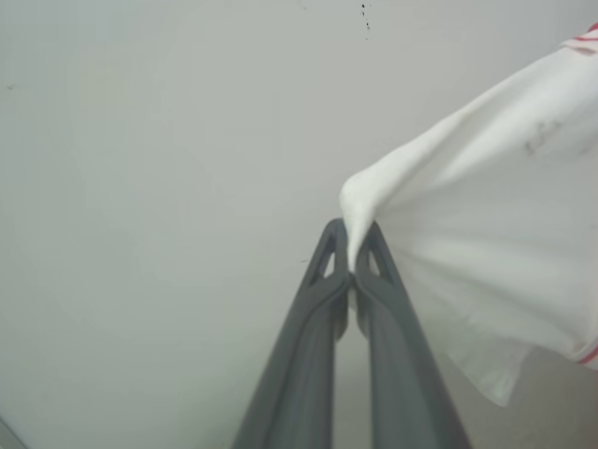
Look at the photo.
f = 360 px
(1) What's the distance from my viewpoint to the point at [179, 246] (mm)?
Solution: 620
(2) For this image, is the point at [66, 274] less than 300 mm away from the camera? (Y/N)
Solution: N
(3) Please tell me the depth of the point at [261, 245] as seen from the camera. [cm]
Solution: 61.6
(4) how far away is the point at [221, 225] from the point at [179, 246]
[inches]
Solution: 3.0
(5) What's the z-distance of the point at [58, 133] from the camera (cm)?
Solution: 57.0
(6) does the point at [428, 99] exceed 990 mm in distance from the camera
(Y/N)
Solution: N
